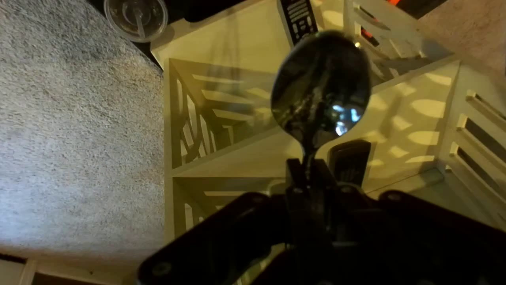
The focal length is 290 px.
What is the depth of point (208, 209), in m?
0.433
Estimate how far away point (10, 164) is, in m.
1.281
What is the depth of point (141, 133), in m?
1.328
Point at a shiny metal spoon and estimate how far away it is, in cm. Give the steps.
Position in the image: (321, 87)
Endpoints: (284, 130), (359, 48)
Apparent size = √((359 − 284)² + (130 − 48)²) = 111 px
Real size ≈ 4.9 cm
Distance = focal length × real size ÷ apparent size = 290 × 4.9 ÷ 111 = 12.8 cm
